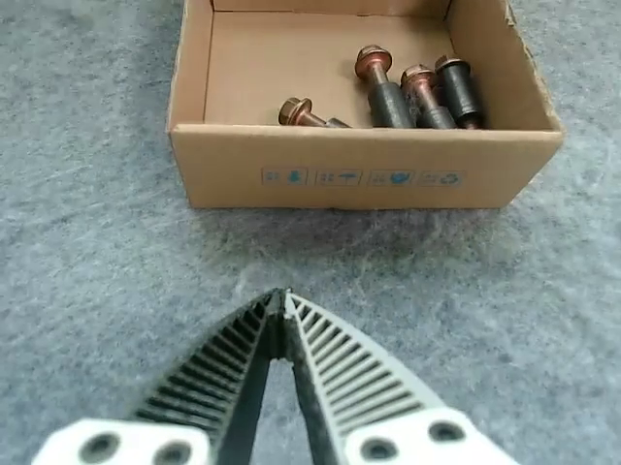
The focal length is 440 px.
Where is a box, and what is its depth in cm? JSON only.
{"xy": [250, 53], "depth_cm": 25.1}
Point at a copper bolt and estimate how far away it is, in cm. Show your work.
Location: (374, 62)
Opposite edges: (356, 60), (389, 68)
Size in the image = sqrt((389 - 356)**2 + (68 - 60)**2) = 34 px
Physical size ~ 1.9 cm
Depth = focal length * physical size / size in the image = 440 * 1.9 / 34 = 24.6 cm
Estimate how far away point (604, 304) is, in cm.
18.8
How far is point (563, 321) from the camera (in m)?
0.183
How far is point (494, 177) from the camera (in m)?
0.187
